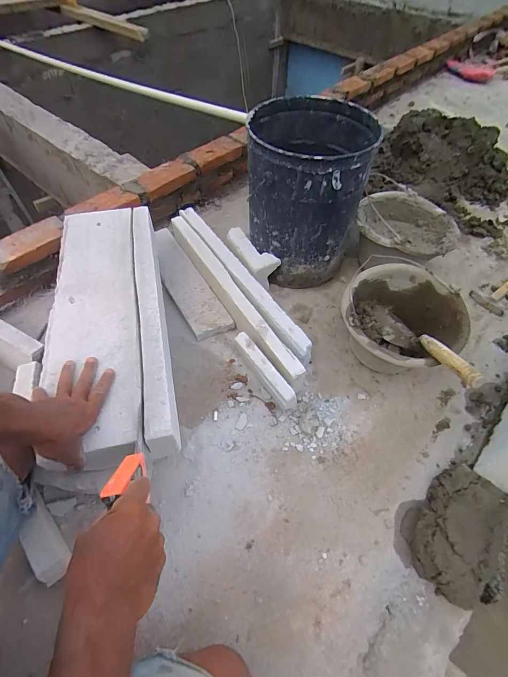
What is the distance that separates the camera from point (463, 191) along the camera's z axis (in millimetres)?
1208

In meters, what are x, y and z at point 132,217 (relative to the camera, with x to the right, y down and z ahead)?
(-0.284, -0.282, 0.801)

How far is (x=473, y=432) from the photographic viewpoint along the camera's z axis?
730mm

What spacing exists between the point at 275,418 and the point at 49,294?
67.9 centimetres

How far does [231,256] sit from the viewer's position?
89.2cm

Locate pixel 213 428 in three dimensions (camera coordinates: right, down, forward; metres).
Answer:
(-0.085, 0.189, 0.721)

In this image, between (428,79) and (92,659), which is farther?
(428,79)

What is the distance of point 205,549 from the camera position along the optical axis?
1.977 feet

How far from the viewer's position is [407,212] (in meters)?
0.956

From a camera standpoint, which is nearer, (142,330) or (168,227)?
(142,330)

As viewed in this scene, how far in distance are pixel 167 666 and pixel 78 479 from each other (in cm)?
28.7

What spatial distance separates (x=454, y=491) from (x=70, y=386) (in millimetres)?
698

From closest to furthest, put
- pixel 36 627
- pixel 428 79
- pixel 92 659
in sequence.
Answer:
pixel 92 659
pixel 36 627
pixel 428 79

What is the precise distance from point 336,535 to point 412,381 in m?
0.382

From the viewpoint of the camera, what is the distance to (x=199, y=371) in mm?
814

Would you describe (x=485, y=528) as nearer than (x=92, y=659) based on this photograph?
No

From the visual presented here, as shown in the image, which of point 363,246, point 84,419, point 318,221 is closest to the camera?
point 84,419

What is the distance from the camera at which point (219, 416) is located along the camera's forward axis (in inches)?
29.12

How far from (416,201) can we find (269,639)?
1.022 metres

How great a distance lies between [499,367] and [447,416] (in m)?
0.205

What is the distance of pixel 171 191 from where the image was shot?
1025 millimetres

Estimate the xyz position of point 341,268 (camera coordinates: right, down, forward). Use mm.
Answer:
(253, -202, 987)

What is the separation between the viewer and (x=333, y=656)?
1.736 feet
